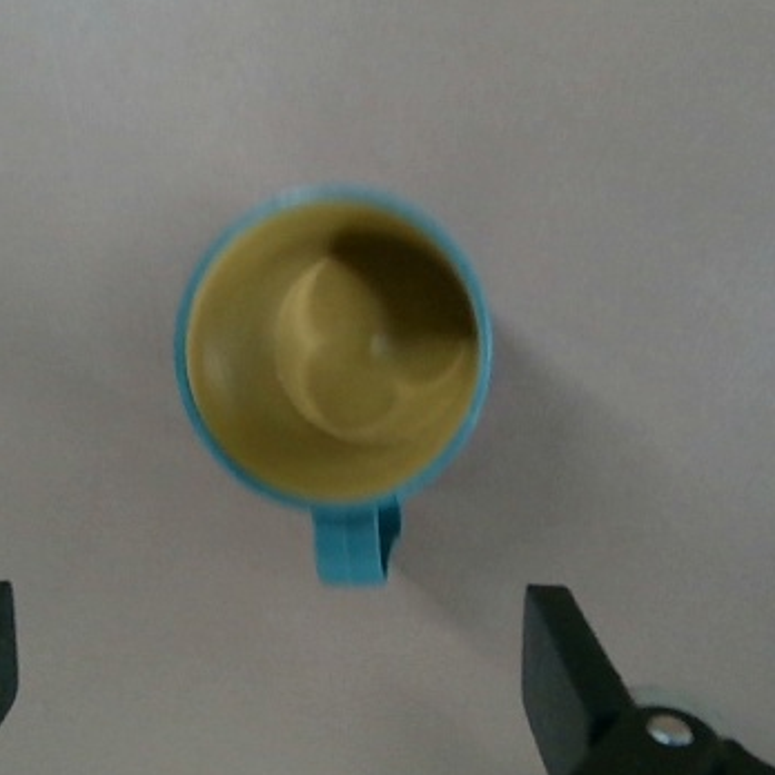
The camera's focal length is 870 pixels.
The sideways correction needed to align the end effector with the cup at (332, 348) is 0.014 m to the right.
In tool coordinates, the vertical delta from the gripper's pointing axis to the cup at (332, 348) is 0.034 m up.
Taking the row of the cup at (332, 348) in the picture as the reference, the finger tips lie below it.
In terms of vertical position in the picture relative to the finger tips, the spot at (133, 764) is further down.
